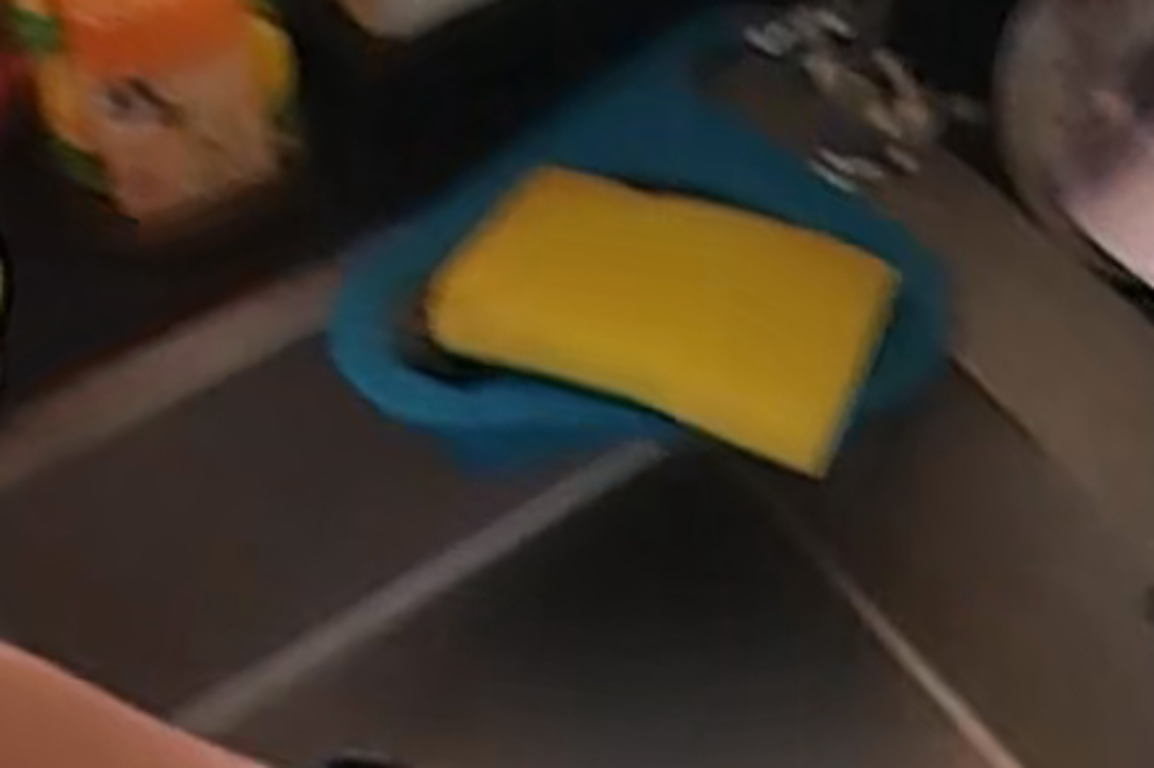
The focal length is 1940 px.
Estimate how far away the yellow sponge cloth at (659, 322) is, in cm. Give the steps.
Edges: (465, 238), (868, 373)
Physical span ≈ 16.1 cm
Span in the image = √((868 - 465)² + (373 - 238)²) = 425 px
Distance = focal length × physical span / span in the image = 1940 × 16.1 / 425 = 73.5 cm
